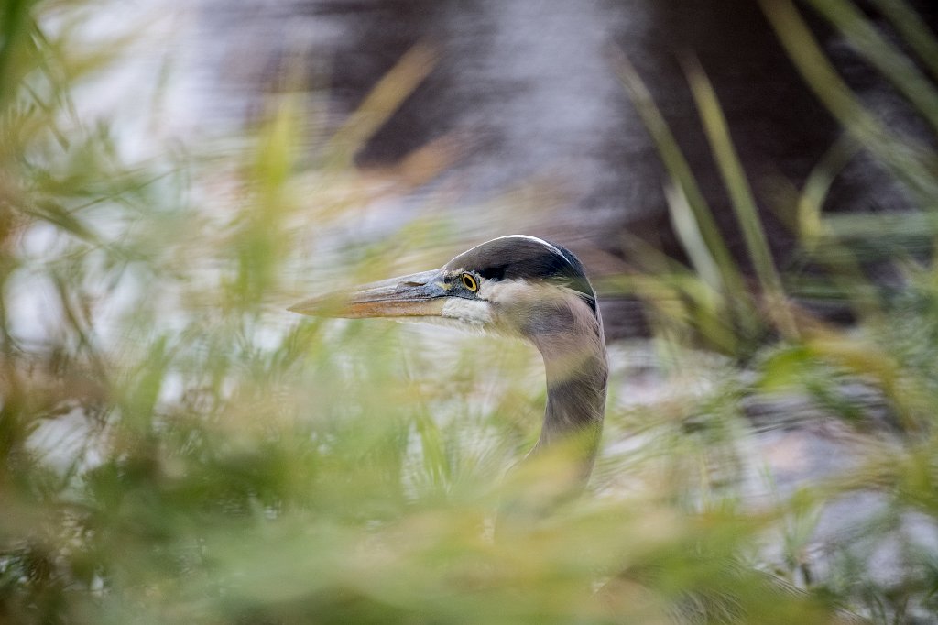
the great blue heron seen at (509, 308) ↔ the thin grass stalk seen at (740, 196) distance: 0.9 ft
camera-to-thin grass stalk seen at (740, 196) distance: 5.3 ft
